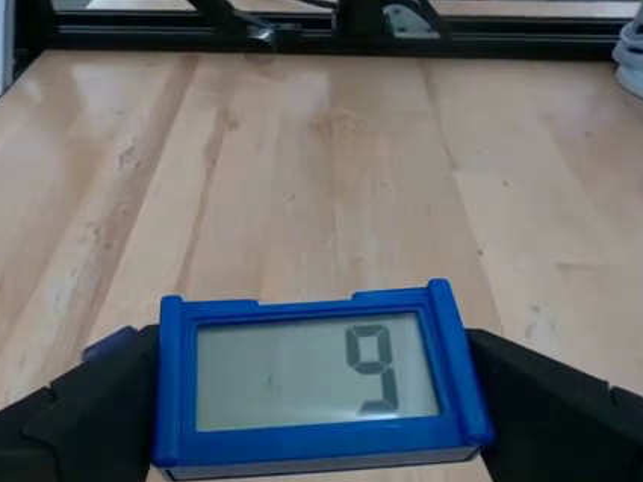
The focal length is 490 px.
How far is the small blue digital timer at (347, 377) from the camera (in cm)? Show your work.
Physical size ~ 6.0 cm
Endpoints: (157, 390), (474, 369)
Size in the image = sqrt((474 - 157)**2 + (390 - 369)**2) = 318 px
Depth = focal length * physical size / size in the image = 490 * 6.0 / 318 = 9.2 cm
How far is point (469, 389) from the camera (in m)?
0.09
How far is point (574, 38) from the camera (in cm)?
51.8
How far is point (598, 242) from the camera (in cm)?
32.7
